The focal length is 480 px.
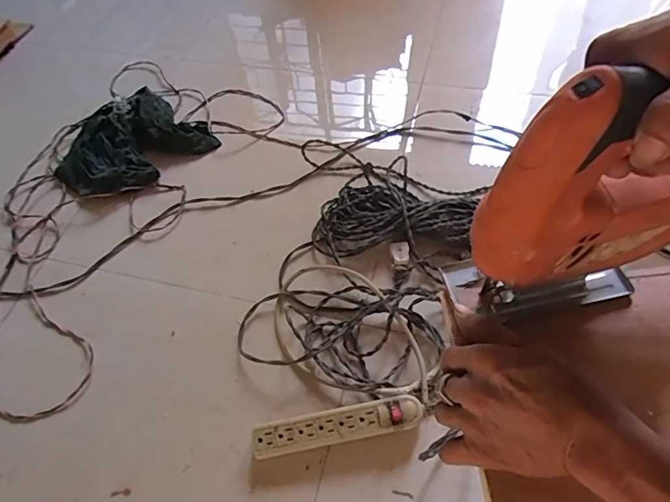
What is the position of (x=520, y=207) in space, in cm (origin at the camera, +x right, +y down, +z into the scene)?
(11.0, -2.6, 28.6)

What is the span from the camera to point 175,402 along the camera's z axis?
2.335 feet

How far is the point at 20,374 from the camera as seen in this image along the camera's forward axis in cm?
76.1

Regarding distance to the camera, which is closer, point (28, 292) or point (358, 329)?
point (358, 329)

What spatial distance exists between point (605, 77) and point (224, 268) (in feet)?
2.270

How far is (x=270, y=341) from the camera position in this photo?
29.84 inches

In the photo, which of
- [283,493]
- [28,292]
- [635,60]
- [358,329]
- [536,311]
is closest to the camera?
[635,60]

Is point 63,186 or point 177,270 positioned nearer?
point 177,270

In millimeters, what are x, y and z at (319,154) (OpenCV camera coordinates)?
(-32, -193, 956)

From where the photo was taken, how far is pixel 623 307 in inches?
15.07

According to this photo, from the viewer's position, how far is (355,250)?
815 mm

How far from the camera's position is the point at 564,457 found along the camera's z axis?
29.3 centimetres

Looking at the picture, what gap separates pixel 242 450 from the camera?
67.0 cm

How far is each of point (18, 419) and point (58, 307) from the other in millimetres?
188

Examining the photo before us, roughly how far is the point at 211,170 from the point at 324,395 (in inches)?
20.35

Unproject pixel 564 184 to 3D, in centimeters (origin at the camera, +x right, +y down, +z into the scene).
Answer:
(12.9, -3.7, 26.8)

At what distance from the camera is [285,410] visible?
70.2cm

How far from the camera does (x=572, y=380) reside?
0.303 meters

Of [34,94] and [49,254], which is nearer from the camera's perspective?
[49,254]

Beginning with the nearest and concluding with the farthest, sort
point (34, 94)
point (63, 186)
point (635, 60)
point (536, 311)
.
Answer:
point (635, 60)
point (536, 311)
point (63, 186)
point (34, 94)

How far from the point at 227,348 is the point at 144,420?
0.155 metres

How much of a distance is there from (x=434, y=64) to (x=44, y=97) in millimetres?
1070

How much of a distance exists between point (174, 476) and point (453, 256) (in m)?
0.539
